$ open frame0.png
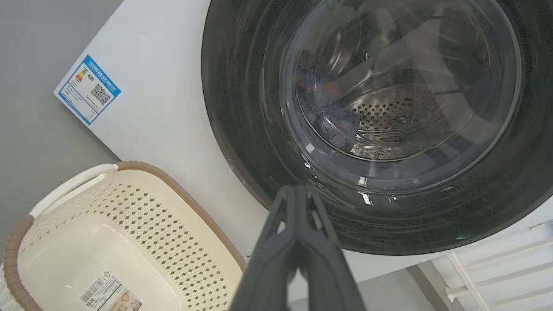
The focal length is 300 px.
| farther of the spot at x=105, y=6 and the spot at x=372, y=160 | spot at x=105, y=6 |
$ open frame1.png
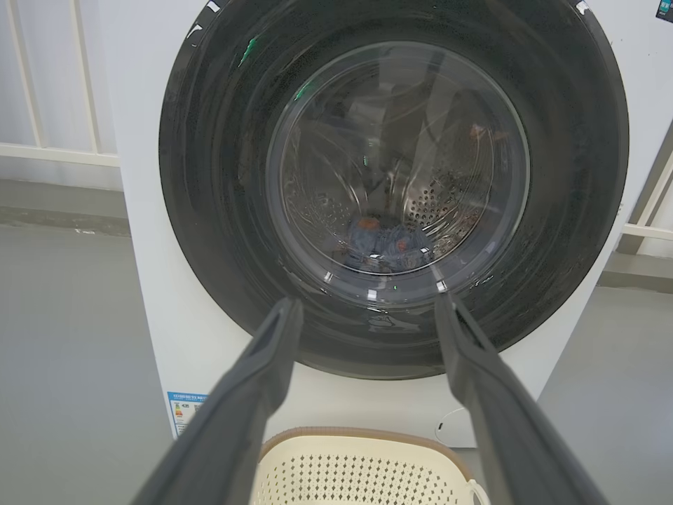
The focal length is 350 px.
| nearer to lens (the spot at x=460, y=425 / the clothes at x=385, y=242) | clothes at x=385, y=242 |
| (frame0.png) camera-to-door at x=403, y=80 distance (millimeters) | 369 |
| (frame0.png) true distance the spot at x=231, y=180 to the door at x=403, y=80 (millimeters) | 295 |
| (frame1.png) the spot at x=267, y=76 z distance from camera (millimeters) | 306 |
